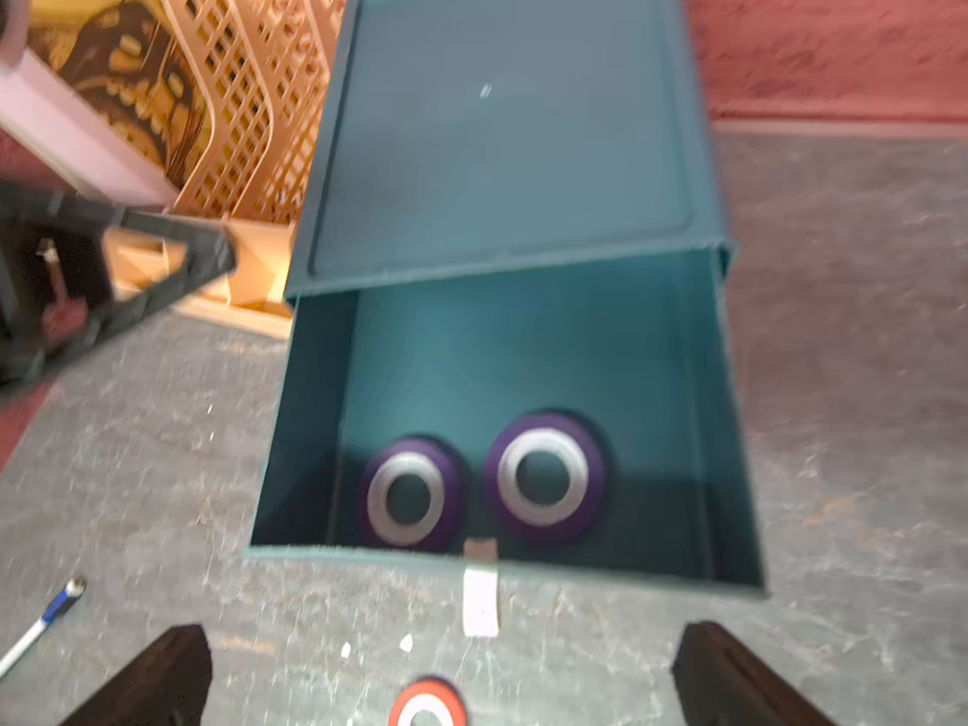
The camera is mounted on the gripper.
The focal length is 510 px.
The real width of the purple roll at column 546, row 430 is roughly 5 centimetres.
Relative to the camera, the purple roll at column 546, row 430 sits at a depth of 24 centimetres.
